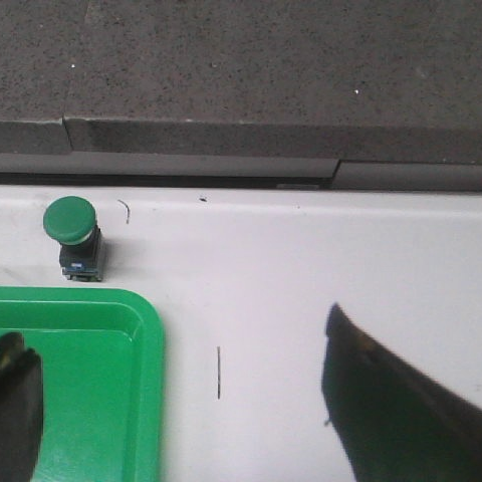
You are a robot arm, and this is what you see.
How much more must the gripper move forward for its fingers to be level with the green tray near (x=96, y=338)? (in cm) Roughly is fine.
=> 23 centimetres in the pointing direction.
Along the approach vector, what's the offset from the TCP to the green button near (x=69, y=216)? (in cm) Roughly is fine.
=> That'd be 24 centimetres.
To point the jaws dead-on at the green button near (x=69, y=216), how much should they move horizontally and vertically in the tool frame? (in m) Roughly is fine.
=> To center the green button near (x=69, y=216) on the tool axis, the gripper moves 0.08 metres to the left and 0.04 metres down.
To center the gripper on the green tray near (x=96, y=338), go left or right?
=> Pretty sure it's left.
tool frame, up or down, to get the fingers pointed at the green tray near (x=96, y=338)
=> In the gripper's frame, the vertical direction toward the green tray near (x=96, y=338) is down.
